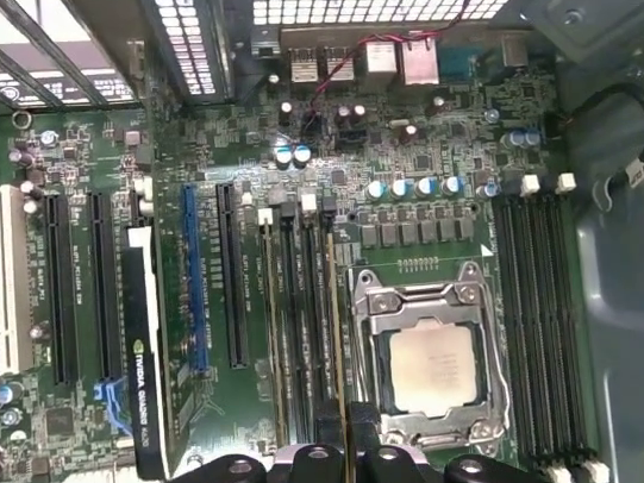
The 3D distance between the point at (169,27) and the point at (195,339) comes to 13.3 cm.
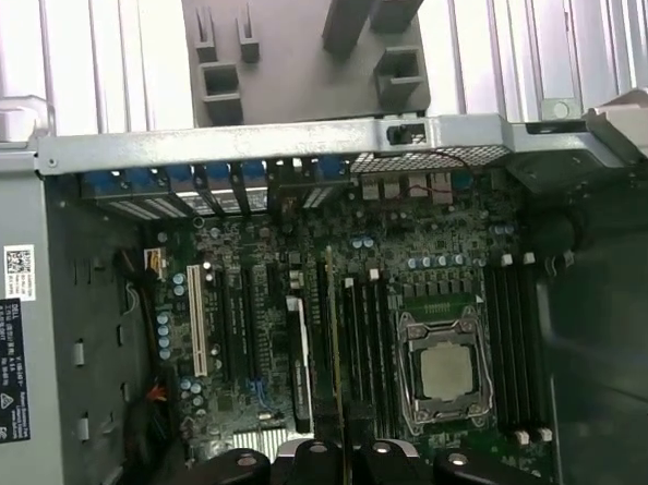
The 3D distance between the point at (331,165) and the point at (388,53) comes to 16.2 cm.
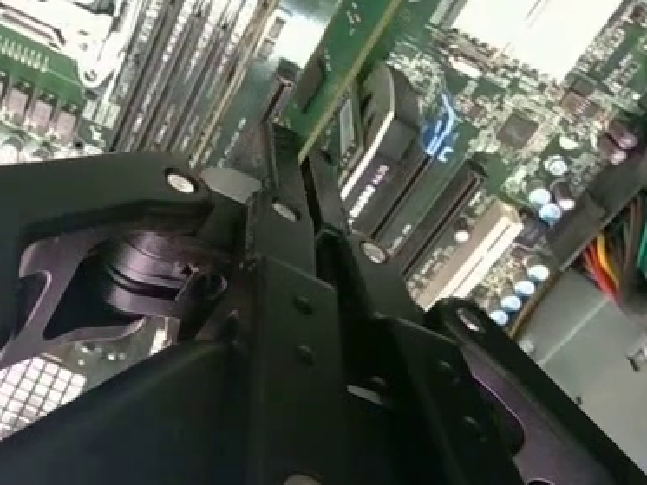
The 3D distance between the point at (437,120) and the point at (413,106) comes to 5.3 cm.
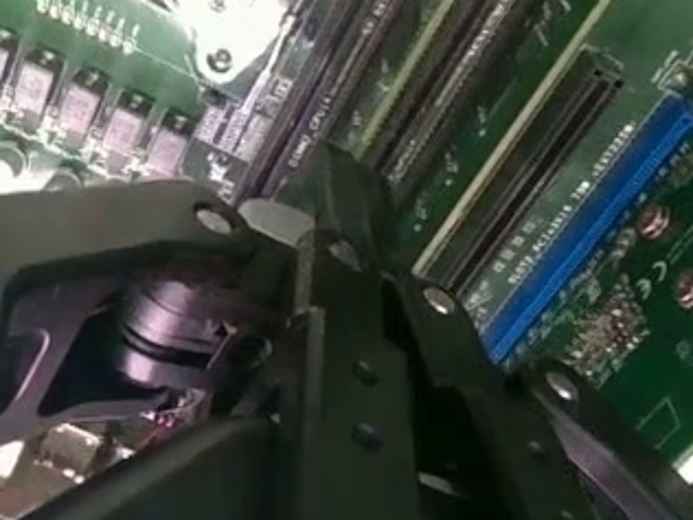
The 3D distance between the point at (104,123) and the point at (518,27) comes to 8.9 cm.
